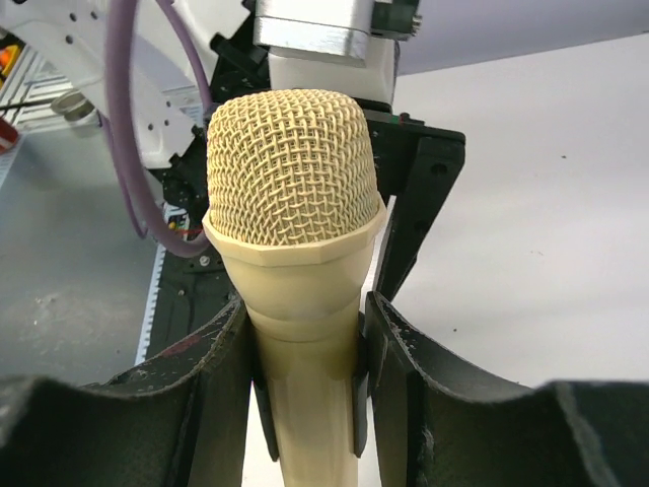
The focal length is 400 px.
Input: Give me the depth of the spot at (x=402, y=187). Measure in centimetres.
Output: The camera is 20.6 cm from the spot at (x=402, y=187).
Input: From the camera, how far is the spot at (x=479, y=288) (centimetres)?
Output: 47.2 cm.
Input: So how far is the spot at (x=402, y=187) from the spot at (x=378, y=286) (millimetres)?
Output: That's roughly 54 mm.
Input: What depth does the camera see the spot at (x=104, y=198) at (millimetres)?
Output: Maybe 651 mm.
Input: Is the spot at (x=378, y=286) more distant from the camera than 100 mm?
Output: Yes.
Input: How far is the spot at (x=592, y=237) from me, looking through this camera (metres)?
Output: It's roughly 0.478 m from the lens.
